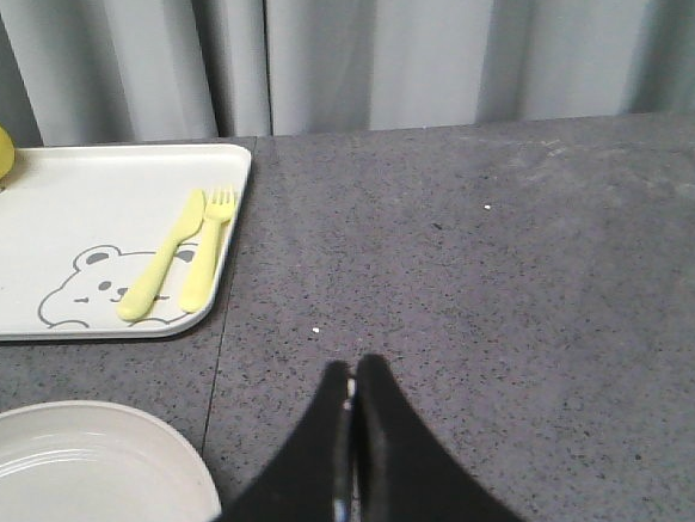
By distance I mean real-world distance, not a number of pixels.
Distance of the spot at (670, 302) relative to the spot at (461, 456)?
~20.1 centimeters
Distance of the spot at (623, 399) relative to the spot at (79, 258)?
~40.4 centimeters
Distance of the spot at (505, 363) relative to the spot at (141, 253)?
~29.2 centimeters
